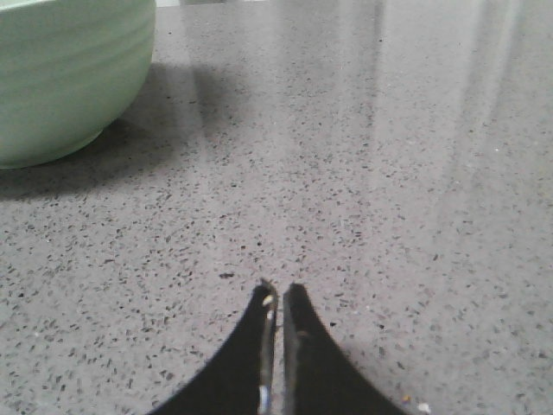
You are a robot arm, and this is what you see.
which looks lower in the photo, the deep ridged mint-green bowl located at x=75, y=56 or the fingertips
the fingertips
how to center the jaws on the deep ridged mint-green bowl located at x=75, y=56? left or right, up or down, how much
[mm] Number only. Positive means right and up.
(-94, 63)
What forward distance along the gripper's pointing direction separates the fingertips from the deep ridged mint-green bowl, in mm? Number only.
112
